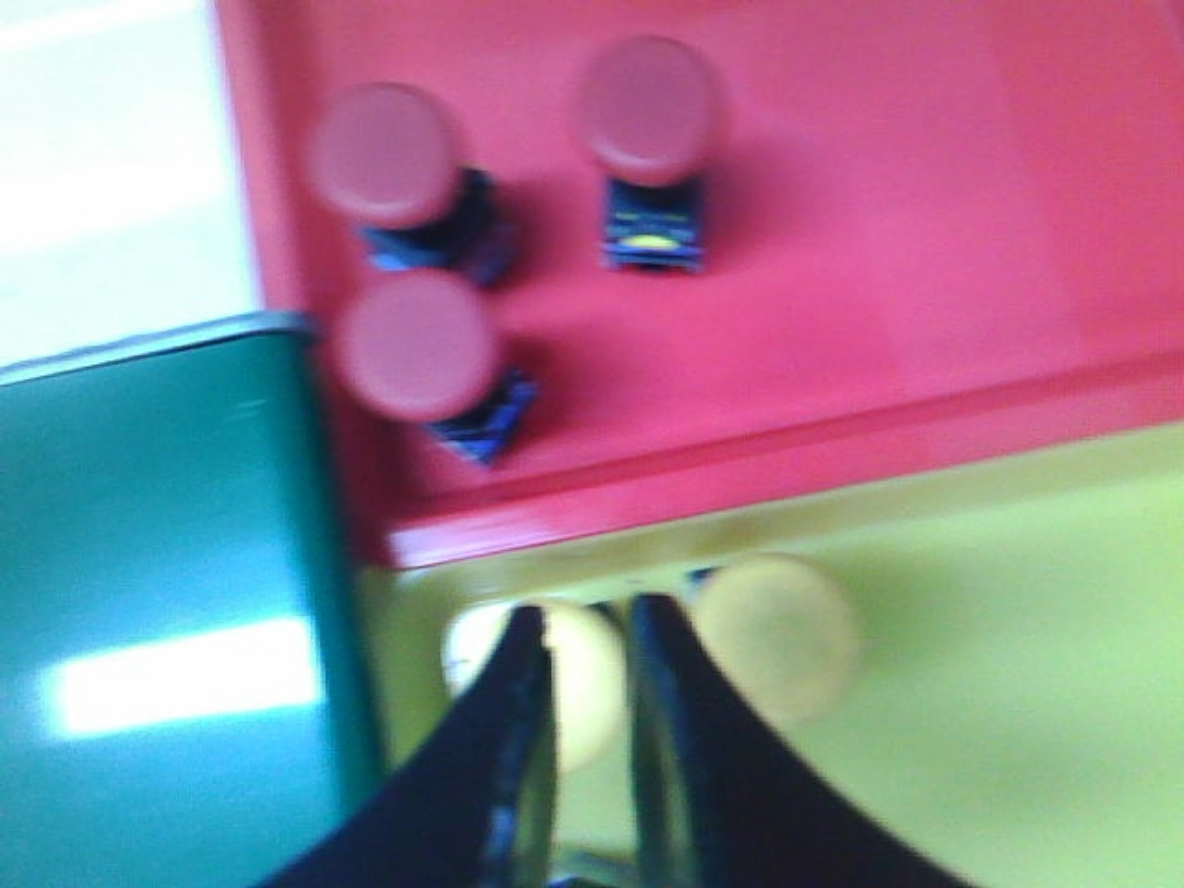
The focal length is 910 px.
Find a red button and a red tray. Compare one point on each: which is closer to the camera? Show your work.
Red button: pixel (417, 346), depth ≈ 21.7 cm
Red tray: pixel (944, 282), depth ≈ 29.4 cm
Depths: 21.7 < 29.4
Answer: red button
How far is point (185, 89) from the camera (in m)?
0.324
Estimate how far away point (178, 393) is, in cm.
22.6
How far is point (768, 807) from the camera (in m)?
0.070
